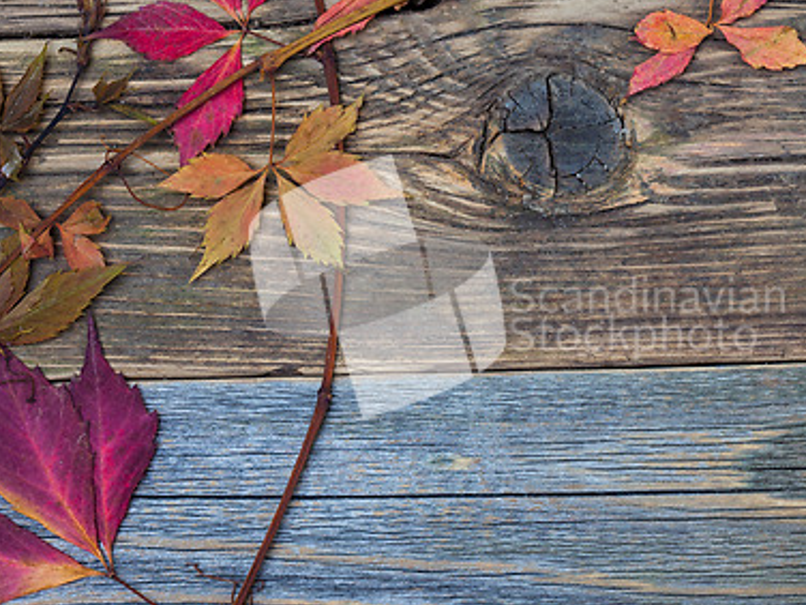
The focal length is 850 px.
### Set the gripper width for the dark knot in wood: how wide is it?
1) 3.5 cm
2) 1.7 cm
1)

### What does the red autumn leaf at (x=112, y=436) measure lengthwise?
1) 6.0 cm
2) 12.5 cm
1)

